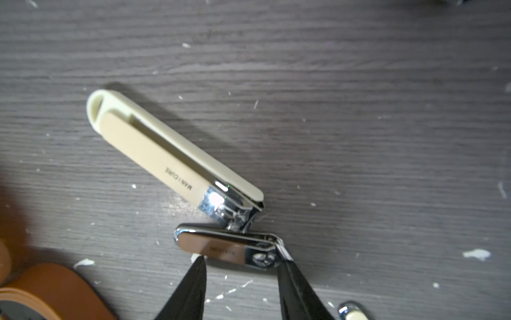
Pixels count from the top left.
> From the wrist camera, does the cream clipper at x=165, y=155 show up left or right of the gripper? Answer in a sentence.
To grasp the cream clipper at x=165, y=155, the jaws have to slide left.
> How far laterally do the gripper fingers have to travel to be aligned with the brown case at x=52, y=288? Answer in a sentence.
The arm's lateral step to align the jaws with the brown case at x=52, y=288 is 4.5in left.
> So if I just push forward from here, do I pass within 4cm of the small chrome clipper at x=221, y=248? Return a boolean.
true
